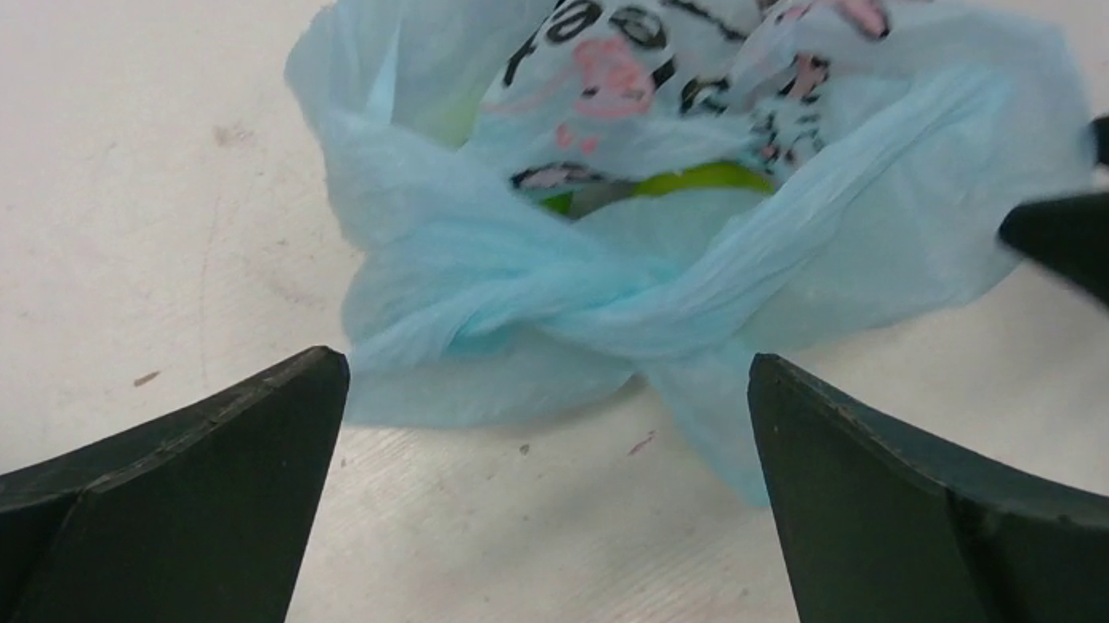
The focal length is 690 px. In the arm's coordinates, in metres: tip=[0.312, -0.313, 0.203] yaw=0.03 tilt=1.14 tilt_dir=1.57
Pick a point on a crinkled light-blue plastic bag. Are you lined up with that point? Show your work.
Crinkled light-blue plastic bag: at (544, 61)
Going straight down, the gripper lands at: (532, 421)
Error right in the picture ≈ 0.000 m
Error up in the picture ≈ 0.121 m
Picture right, in the arm's axes = (cos(yaw), sin(yaw)) = (cos(0.03), sin(0.03)) = (1.000, 0.030)
Picture up, in the arm's axes = (-sin(yaw), cos(yaw)) = (-0.030, 1.000)
Move = error right × picture right + error up × picture up = 0.000 × (1.000, 0.030) + 0.121 × (-0.030, 1.000) = (-0.004, 0.121) m
Goal = tip + move = (0.312, -0.313) + (-0.004, 0.121) = (0.308, -0.192) m
Length of the move = √((-0.004)² + 0.121²) = 0.121 m
Lined up (within 0.02 m)? 0.121 ≥ 0.02, so no
